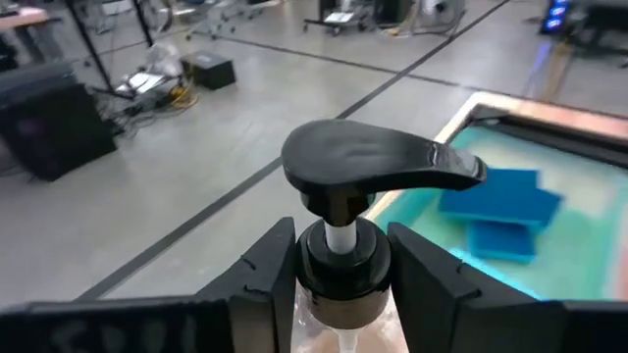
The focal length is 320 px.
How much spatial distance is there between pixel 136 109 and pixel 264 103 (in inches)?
40.56

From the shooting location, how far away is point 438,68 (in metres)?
2.826

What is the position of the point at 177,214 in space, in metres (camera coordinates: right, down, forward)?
(-0.720, 0.183, 1.633)

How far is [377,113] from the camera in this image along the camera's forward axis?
228.2cm

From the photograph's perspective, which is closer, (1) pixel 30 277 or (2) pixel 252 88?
(1) pixel 30 277

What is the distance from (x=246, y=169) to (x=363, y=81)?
1.416m

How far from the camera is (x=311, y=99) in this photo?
2.547m

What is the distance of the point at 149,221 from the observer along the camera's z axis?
161.2cm

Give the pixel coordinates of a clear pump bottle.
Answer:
(378, 172)

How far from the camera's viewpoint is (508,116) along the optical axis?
21.31 inches

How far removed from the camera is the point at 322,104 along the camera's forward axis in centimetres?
247.0

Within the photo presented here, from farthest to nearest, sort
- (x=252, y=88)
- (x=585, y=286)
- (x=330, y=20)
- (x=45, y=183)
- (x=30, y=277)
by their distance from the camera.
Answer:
(x=330, y=20) → (x=252, y=88) → (x=45, y=183) → (x=30, y=277) → (x=585, y=286)

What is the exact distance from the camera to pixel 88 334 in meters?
0.036

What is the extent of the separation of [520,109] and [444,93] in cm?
205.8

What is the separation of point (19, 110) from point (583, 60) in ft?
13.449

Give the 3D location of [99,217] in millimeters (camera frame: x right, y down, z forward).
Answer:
(-1148, 203, 1665)

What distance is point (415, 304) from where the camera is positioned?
7.9 centimetres

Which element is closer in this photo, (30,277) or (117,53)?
(30,277)
